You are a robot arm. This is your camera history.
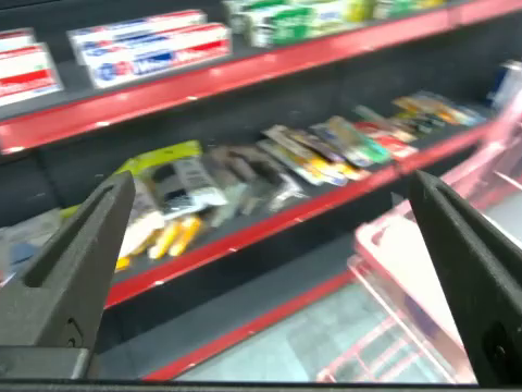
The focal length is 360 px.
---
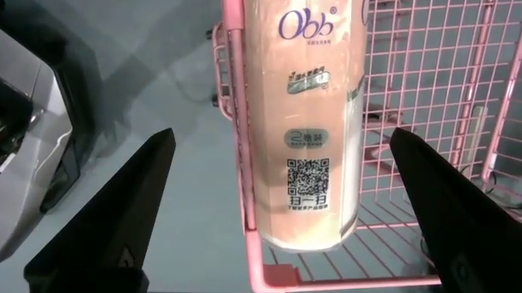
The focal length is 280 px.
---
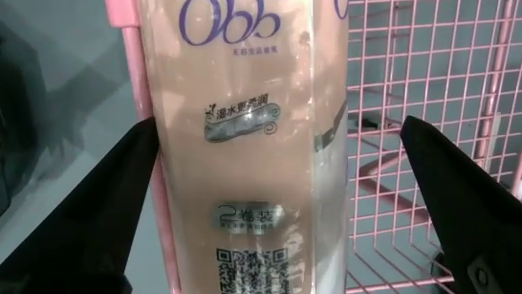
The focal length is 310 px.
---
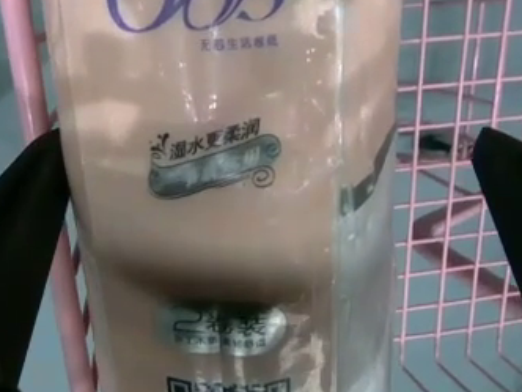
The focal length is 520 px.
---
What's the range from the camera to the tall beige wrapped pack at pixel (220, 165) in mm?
97 mm

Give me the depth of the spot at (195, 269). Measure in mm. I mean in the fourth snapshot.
108 mm

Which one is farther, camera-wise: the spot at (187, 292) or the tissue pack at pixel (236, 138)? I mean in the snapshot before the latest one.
the spot at (187, 292)

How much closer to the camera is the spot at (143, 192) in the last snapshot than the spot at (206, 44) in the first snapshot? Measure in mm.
458 mm

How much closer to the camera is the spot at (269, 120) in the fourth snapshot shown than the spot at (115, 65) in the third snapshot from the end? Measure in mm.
722 mm

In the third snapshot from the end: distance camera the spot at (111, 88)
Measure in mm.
842 mm

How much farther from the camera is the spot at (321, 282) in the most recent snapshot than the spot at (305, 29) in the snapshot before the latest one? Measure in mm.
23 mm

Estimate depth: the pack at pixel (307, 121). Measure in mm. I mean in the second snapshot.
176 mm

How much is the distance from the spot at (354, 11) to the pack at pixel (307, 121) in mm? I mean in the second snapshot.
69 mm

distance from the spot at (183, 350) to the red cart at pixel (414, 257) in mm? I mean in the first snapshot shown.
775 mm

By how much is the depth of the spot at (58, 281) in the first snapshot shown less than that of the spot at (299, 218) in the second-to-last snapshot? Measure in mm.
34 mm

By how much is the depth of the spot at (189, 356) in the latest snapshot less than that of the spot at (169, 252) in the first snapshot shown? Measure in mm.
696 mm

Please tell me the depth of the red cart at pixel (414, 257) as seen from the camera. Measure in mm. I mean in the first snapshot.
525 mm

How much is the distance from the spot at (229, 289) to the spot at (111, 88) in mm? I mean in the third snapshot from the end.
881 mm

